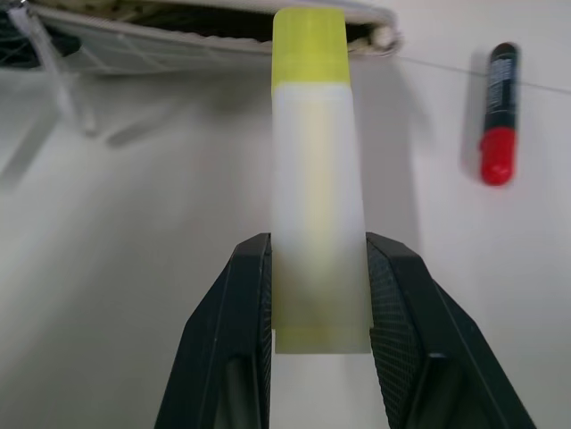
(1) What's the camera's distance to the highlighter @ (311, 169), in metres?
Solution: 0.095
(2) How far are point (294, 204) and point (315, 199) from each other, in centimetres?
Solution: 0.5
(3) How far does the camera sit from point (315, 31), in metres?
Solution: 0.109
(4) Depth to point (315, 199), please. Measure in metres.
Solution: 0.092
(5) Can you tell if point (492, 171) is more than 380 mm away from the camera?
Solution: No
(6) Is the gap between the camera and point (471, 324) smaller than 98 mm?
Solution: Yes
